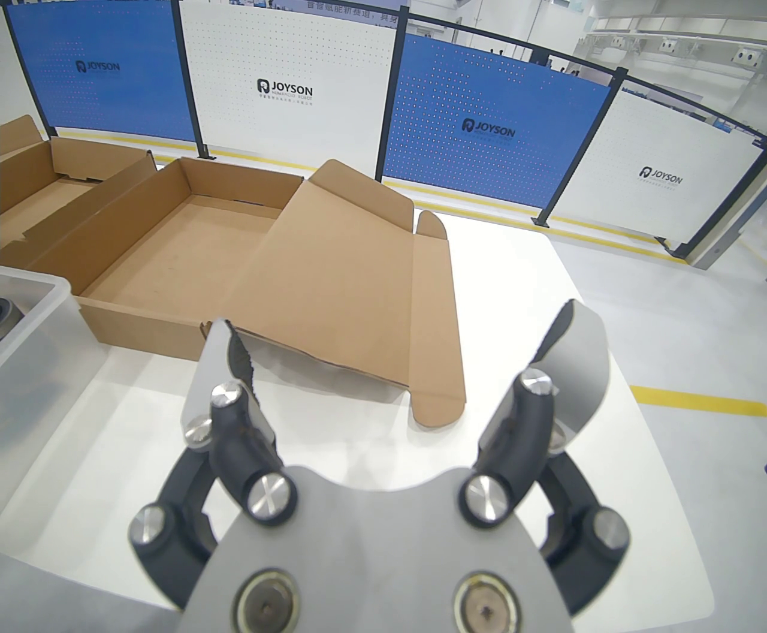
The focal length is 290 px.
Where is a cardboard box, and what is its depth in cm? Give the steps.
Position in the image: (320, 267)
Endpoints: (88, 217), (455, 312)
Size in pixels = √((455 - 88)² + (312 - 217)²) = 379 px
True size ≈ 48.1 cm
Distance = focal length × true size / size in pixels = 290 × 48.1 / 379 = 36.8 cm
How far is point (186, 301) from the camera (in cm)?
33.9
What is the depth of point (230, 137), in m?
2.250
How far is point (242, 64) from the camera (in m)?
1.879
